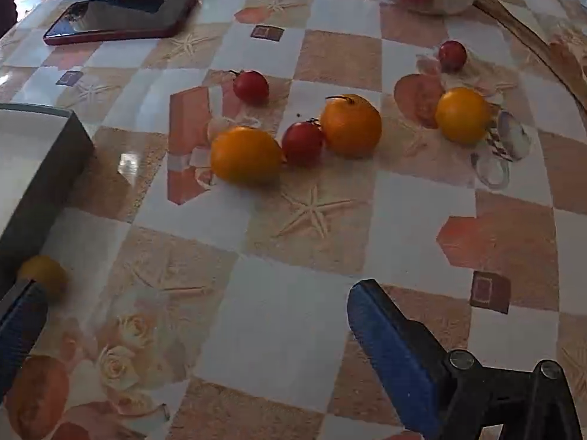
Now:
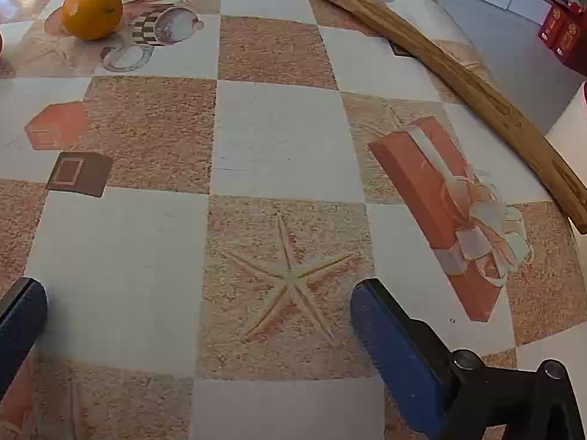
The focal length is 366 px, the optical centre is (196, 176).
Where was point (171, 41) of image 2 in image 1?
[516, 156]
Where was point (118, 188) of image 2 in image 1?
[517, 307]
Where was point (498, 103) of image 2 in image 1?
out of view
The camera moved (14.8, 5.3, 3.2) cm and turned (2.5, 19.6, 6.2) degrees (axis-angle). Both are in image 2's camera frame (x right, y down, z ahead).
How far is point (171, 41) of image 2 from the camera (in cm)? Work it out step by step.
In image 1: (516, 156)
Lens distortion: too large to triangulate
Depth ~ 19.3 cm
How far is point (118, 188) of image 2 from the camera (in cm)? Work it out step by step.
In image 1: (517, 307)
Lens distortion: too large to triangulate
Depth ~ 13.7 cm
